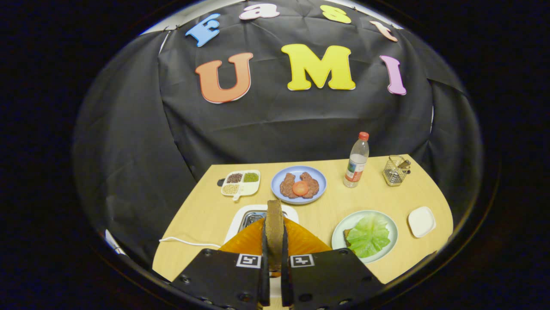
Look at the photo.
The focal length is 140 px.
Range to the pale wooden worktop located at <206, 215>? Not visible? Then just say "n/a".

397 millimetres

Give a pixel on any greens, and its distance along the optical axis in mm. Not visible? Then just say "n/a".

<368, 235>, 243 millimetres

